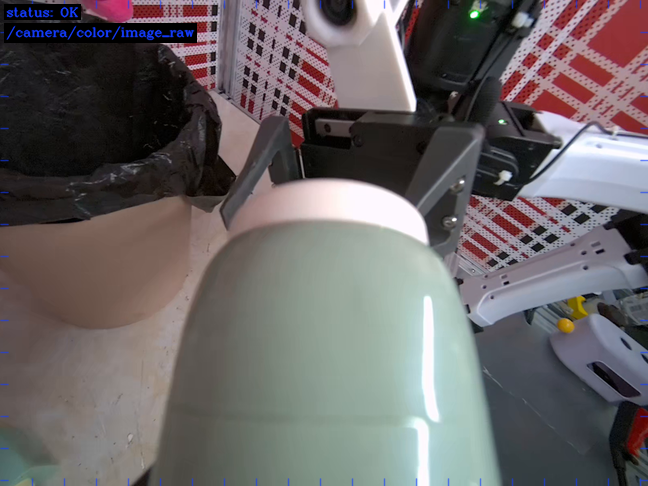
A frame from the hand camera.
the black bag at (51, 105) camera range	11.8 inches
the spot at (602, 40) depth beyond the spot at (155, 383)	2.9 inches
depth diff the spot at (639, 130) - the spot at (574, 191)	8.6 inches
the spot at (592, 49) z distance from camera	17.7 inches
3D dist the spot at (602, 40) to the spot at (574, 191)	15.0 inches
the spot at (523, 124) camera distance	9.9 inches
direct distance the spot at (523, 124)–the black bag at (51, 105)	19.5 inches
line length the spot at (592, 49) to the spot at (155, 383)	32.3 inches
